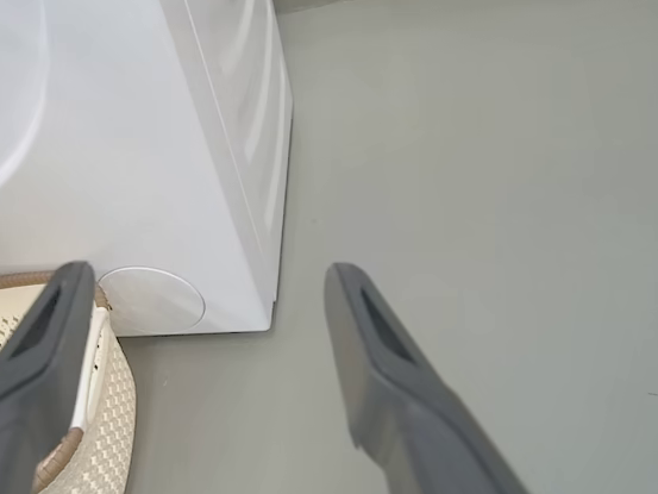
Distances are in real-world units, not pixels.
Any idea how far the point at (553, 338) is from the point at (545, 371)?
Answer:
0.034 metres
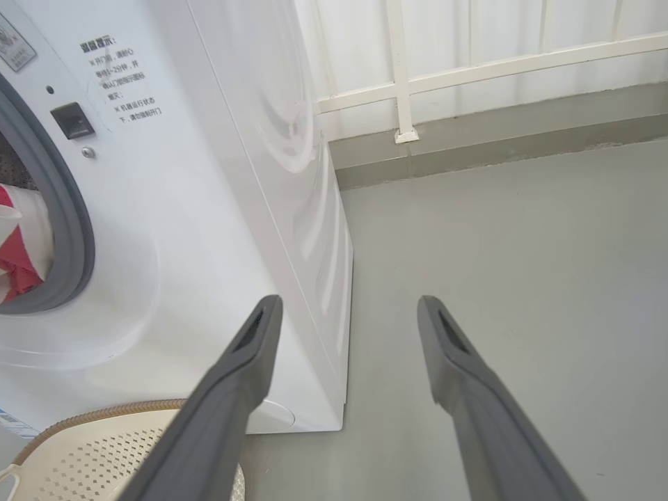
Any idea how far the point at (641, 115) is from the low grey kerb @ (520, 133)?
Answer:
0.280 metres
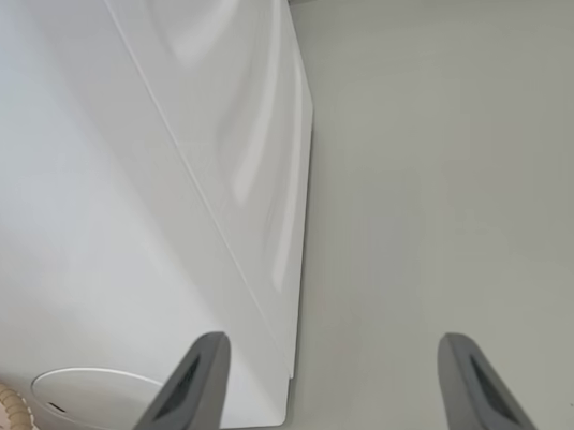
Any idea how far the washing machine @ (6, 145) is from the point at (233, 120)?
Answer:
0.163 metres
